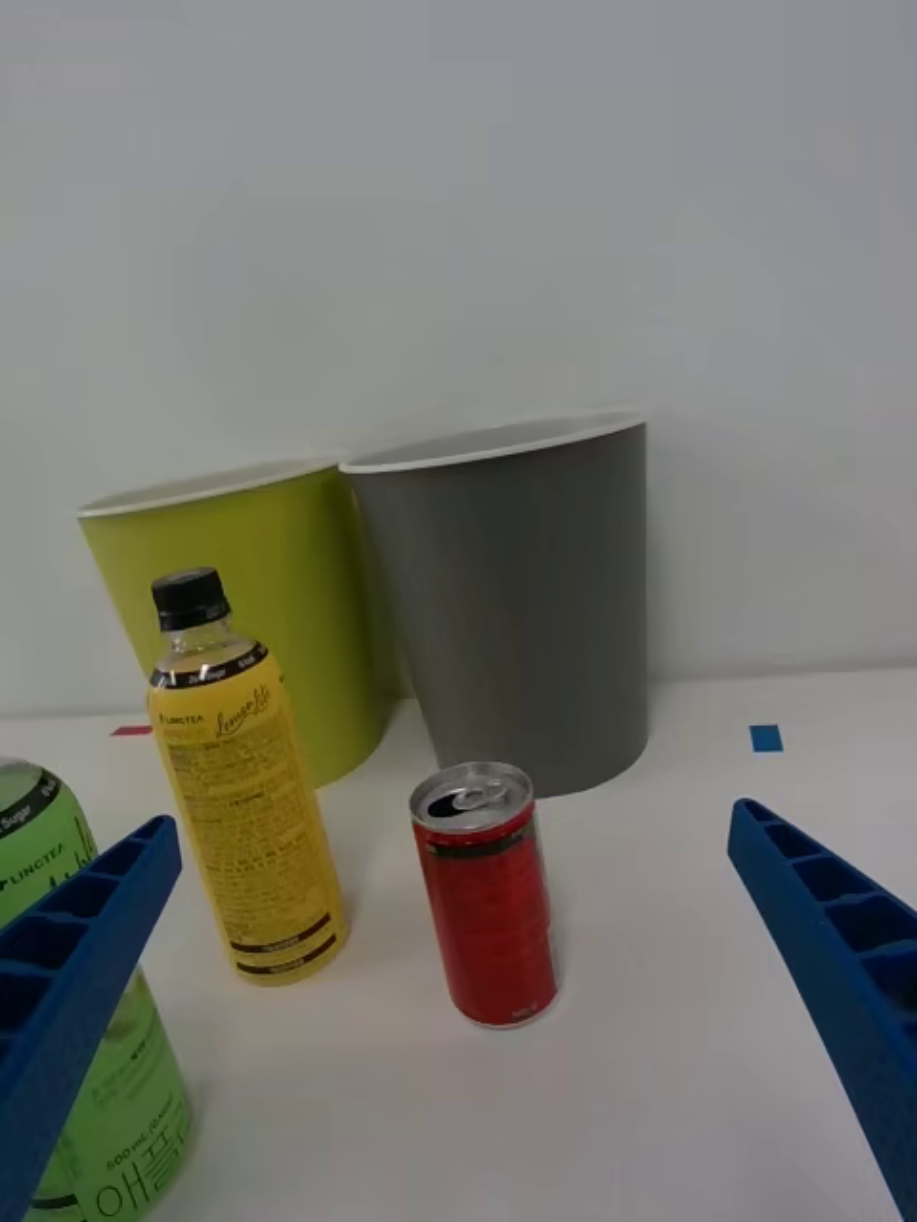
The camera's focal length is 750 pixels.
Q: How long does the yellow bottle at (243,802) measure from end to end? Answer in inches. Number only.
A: 8.1
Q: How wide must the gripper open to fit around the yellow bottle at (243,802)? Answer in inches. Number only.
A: 2.4
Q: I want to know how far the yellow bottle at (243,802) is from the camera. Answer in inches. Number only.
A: 13.3
